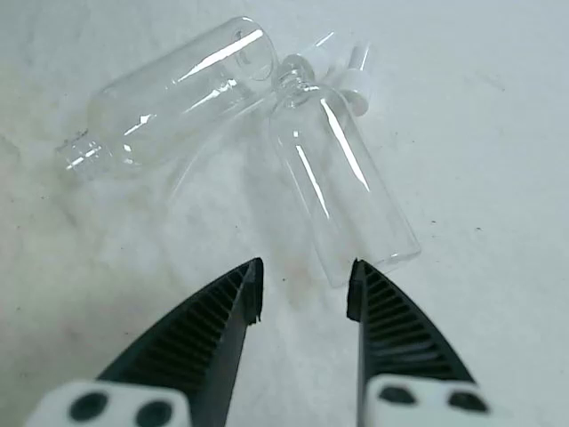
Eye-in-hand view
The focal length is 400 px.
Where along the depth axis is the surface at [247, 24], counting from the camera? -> about 260 millimetres
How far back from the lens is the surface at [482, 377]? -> about 186 millimetres
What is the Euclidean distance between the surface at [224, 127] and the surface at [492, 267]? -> about 162 millimetres
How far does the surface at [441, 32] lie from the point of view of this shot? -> about 294 millimetres
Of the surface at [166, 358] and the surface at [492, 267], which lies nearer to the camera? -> the surface at [166, 358]
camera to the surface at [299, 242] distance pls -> about 197 millimetres
